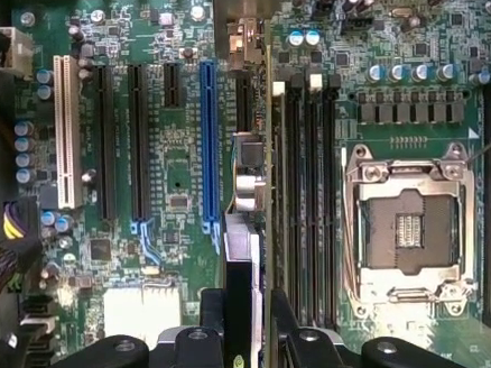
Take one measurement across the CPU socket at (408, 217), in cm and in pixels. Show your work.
Real size ≈ 8.2 cm
Edge pixels: (408, 161), (410, 301)
Apparent size = √((410 - 408)² + (301 - 161)²) = 140 px
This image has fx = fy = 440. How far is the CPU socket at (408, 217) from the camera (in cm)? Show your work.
Depth = focal length · real size / apparent size = 440 · 8.2 / 140 = 25.8 cm
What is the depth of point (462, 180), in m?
0.255
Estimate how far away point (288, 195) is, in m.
0.256
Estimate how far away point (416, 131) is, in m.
0.255
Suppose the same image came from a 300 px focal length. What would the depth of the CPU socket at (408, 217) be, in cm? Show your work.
Depth = focal length · real size / apparent size = 300 · 8.2 / 140 = 17.6 cm
